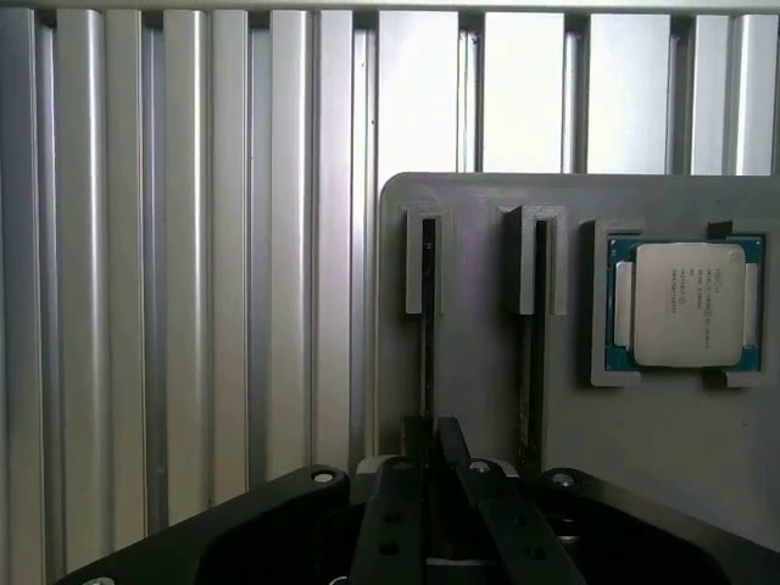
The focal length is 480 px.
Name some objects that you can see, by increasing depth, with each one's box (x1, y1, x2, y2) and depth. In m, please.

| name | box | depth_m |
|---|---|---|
| silver CPU processor | [614, 243, 758, 368] | 0.161 |
| gray plastic tray | [377, 174, 780, 550] | 0.176 |

